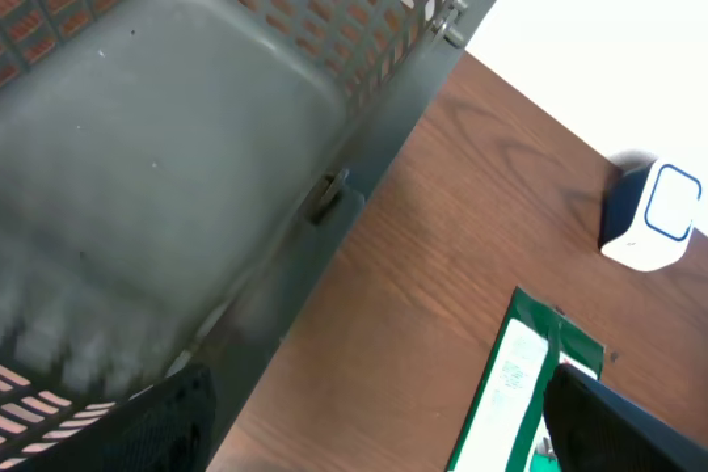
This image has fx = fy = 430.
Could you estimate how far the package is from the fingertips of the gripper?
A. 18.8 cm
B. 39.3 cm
B
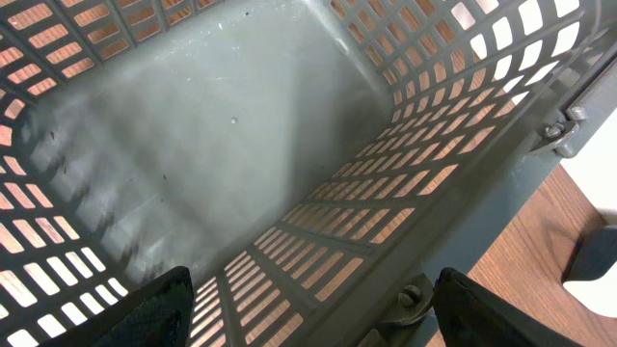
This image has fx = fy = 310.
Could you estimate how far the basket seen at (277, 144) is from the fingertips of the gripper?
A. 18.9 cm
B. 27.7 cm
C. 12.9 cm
B
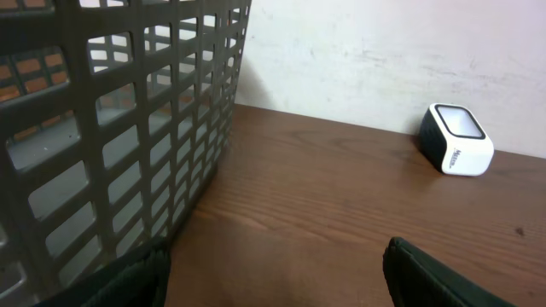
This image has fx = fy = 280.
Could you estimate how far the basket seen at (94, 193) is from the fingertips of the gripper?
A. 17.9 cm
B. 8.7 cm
B
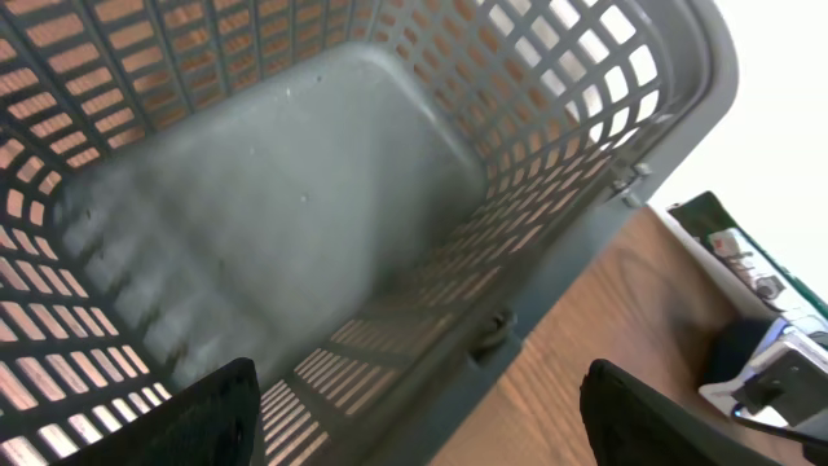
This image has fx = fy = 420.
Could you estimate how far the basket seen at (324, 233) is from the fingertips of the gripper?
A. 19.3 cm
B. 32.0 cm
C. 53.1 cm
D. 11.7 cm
B
